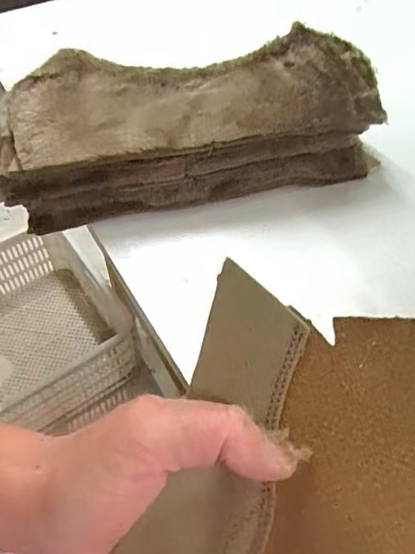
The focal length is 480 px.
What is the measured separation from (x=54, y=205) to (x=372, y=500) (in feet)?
1.195

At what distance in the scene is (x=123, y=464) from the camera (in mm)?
169

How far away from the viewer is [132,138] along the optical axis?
16.47 inches

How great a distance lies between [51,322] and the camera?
123.2cm

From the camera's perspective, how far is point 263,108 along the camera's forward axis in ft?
1.453

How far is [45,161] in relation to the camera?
0.407 m

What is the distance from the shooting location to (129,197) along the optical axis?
17.91 inches

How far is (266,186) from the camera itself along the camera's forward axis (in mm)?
465

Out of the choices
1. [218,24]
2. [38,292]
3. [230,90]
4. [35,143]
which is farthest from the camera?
[38,292]

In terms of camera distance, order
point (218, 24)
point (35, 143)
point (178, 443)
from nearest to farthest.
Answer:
point (178, 443)
point (35, 143)
point (218, 24)

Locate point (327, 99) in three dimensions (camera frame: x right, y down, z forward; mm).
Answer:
(111, -166, 445)

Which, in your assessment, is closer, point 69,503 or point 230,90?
point 69,503

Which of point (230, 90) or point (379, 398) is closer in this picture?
point (379, 398)

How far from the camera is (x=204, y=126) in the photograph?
1.409 ft

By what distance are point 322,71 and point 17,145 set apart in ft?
0.966

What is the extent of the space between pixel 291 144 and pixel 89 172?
0.190m

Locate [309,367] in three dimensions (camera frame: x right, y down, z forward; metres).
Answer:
(0.039, 0.035, 0.188)

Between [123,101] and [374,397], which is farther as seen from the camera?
[123,101]

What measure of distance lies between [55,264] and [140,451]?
1.208 metres

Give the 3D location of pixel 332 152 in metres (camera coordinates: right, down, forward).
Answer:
(0.123, -0.123, 0.475)

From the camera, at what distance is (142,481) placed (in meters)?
0.170
